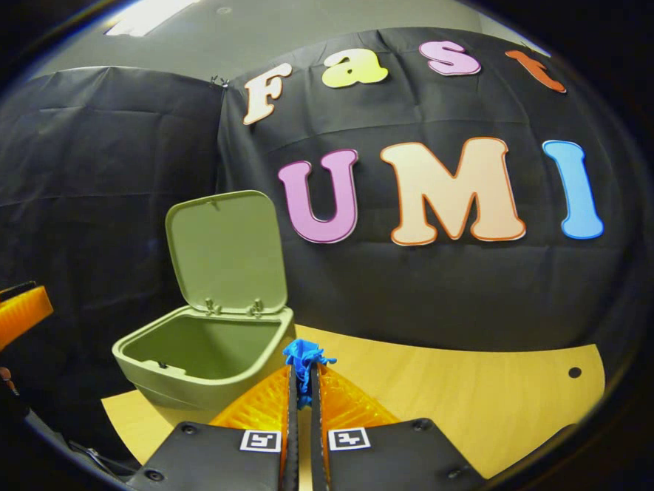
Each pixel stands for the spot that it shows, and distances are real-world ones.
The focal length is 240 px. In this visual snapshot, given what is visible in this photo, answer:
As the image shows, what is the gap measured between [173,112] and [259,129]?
50.3 centimetres

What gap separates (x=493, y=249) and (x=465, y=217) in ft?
0.38

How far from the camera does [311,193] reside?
776 millimetres

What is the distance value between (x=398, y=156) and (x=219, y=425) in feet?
2.31

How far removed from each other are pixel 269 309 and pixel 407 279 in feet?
1.52

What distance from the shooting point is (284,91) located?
0.80 meters

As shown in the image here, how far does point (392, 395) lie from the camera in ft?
1.32

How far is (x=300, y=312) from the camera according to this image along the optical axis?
2.803ft

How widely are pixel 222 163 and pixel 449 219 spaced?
0.99 metres

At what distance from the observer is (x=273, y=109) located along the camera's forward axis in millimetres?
834

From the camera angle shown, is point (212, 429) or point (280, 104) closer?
point (212, 429)

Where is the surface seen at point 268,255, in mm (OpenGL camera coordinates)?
(-66, -12, -271)

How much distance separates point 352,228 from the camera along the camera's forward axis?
0.71m

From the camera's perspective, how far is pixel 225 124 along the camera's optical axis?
100.7 centimetres

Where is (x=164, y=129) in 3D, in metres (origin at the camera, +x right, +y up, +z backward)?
(-0.716, 0.650, -0.824)

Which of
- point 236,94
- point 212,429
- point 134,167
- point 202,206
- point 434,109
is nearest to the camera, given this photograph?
point 212,429

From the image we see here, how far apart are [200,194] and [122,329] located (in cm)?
80.2

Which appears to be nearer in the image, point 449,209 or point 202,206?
point 202,206

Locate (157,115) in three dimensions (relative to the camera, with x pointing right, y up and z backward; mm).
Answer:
(-761, 747, -785)

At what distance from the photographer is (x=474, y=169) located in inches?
20.26

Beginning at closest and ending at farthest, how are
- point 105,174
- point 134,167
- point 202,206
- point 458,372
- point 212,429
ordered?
point 212,429, point 202,206, point 458,372, point 105,174, point 134,167

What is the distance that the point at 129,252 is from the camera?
74.0 cm

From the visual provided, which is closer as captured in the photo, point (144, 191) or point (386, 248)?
point (386, 248)
